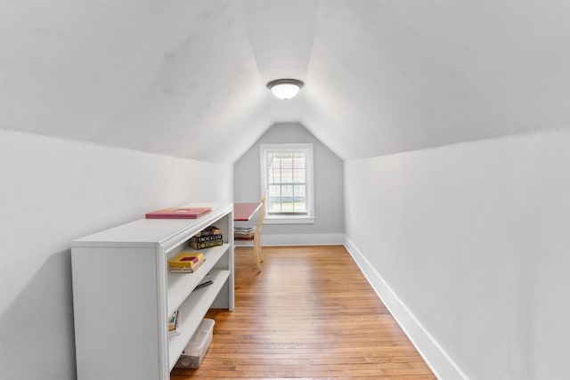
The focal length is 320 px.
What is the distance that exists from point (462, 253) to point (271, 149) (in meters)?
4.32

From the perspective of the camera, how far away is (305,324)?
278 cm

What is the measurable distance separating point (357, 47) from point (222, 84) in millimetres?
1075

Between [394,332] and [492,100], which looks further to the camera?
[394,332]

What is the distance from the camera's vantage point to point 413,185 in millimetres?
2527

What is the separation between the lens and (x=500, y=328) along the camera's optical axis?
150 centimetres

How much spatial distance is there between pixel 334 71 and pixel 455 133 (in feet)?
3.42

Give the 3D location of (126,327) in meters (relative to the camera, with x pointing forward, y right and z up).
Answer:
(1.44, -0.72, -0.62)

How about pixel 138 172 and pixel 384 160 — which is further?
pixel 384 160

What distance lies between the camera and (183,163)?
3.20m

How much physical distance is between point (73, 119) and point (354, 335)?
7.95 feet

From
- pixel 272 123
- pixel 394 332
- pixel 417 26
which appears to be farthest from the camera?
pixel 272 123

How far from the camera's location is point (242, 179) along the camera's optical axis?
5812 mm

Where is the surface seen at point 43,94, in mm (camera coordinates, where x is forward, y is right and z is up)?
(1177, -897, 354)

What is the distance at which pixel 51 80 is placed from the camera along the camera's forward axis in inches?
45.3

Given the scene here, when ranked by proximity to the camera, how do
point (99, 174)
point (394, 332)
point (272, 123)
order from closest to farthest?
point (99, 174) < point (394, 332) < point (272, 123)

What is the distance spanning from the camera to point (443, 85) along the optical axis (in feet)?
4.83

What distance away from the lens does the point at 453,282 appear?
191 centimetres

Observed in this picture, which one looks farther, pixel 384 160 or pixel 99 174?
pixel 384 160

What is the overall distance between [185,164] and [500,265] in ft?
9.08

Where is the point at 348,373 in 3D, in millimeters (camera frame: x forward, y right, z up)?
(2105, 423, -1218)

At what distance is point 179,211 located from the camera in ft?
7.55

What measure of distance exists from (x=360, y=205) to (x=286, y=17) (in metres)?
3.11
